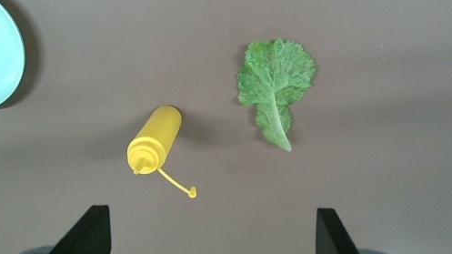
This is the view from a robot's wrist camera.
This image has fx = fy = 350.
need to line the fingers up with the yellow squeeze bottle seen at (149, 149), which way, left or right?
Left, that's it.
What is the remaining forward travel for the fingers to reach the leaf seen at (276, 73)? In cm, please.
Around 37.0 cm to go.
Left or right of the claw is the leaf seen at (276, 73)?
I'd say right.
